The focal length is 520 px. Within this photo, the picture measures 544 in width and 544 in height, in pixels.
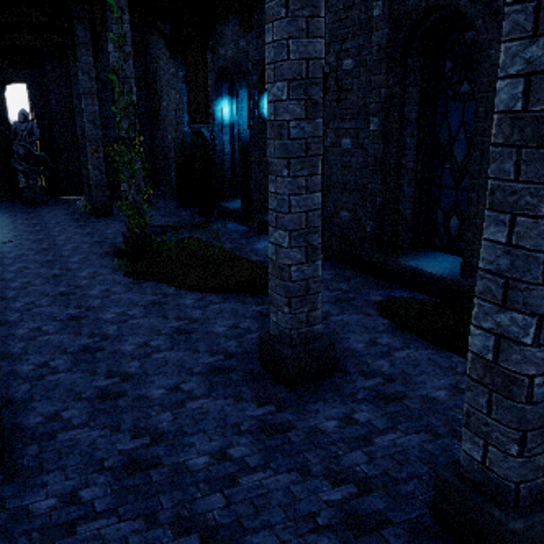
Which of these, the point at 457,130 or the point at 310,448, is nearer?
the point at 310,448

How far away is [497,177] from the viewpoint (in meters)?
3.62

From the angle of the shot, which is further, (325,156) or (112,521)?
(325,156)

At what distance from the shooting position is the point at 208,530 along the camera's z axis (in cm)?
429

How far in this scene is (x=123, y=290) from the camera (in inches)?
405

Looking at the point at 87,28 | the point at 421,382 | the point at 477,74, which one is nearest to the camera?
the point at 421,382

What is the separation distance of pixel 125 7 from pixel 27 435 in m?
10.2

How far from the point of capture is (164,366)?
23.3 ft

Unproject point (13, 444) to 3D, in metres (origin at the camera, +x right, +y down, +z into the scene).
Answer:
(-2.80, 1.87, 5.28)

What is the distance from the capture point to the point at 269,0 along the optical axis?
566cm

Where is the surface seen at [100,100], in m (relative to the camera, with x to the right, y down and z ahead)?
(-7.51, -7.42, 21.82)

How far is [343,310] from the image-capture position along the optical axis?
29.9 ft

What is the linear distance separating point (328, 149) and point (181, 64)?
9558mm

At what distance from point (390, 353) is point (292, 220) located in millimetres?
2618

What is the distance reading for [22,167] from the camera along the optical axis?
2140 cm

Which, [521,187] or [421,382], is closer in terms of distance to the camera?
[521,187]

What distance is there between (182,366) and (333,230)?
590 centimetres

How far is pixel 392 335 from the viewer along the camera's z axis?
8.14 m

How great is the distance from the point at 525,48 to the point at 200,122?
15721 millimetres

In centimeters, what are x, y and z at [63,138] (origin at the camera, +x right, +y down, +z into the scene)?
(-1010, -641, 2385)

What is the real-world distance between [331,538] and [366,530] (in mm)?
301

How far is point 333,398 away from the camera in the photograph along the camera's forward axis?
6.34 m

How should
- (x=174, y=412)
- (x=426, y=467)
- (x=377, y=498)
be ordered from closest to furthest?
(x=377, y=498), (x=426, y=467), (x=174, y=412)
